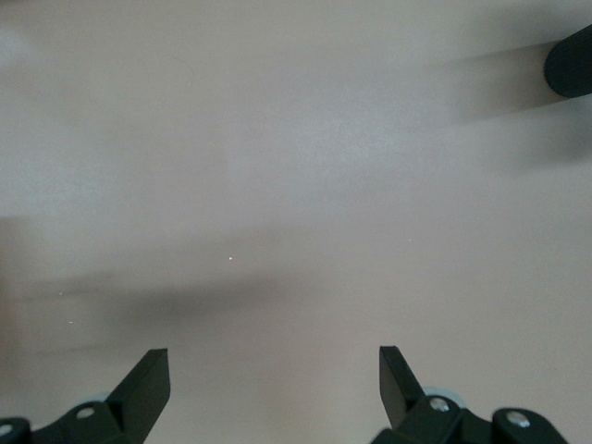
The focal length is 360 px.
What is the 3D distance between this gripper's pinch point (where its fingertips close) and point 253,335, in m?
0.498

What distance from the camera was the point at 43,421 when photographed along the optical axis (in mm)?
661

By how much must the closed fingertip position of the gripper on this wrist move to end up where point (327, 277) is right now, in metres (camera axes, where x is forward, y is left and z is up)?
(0.459, -0.062, -0.035)

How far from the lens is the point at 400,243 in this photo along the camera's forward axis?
614 millimetres

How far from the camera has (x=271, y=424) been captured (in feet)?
2.158

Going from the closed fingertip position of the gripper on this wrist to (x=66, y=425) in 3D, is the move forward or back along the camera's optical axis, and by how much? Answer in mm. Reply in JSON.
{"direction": "back", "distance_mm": 66}

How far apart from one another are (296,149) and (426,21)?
29.1 cm

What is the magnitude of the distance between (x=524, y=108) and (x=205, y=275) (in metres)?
0.604

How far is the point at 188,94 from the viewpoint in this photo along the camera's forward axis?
58.8 cm

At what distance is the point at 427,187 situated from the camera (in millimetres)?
601

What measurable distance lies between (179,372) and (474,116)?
2.223 feet

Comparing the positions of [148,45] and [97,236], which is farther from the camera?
[97,236]

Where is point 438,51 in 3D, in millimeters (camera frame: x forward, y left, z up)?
(575, -227, 279)

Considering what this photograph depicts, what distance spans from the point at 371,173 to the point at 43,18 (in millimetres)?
590

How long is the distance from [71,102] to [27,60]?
3.73 inches

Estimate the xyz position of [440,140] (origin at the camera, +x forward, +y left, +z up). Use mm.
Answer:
(592, -236, 138)

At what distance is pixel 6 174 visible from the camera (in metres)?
0.606

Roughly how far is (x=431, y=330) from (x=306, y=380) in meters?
0.241

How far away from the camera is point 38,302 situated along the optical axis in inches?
24.95

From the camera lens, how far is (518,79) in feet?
1.896

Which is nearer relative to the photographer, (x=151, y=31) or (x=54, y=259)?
(x=151, y=31)

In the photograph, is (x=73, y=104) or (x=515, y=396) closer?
(x=73, y=104)

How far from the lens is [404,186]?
0.602 meters

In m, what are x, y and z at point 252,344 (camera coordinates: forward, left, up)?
(0.639, 0.083, -0.217)

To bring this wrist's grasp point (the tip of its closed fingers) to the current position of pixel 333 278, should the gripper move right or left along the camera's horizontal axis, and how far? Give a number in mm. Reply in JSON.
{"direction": "right", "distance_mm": 72}
